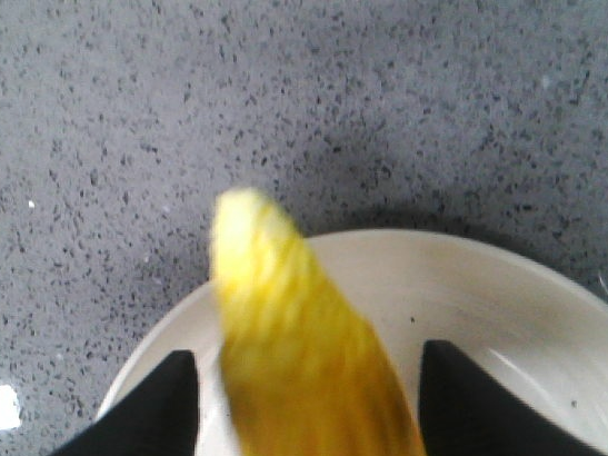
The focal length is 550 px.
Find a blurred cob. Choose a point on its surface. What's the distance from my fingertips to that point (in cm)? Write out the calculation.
Where the fingertips would meet: pixel (309, 378), depth: about 12.0 cm
Blurred cob: pixel (311, 389), depth: about 10.5 cm
Ahead = object depth - fingertip depth = 10.5 - 12.0 = -1.5 cm
Right of the fingertips: about 0.0 cm
Down from the fingertips: about -0.2 cm
Distance = sqrt(ahead^2 + right^2 + down^2) = sqrt((-1.5)^2 + 0.0^2 + (-0.2)^2) = 1.5 cm
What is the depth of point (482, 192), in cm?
18.1
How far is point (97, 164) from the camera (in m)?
0.203
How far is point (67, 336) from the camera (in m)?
0.207
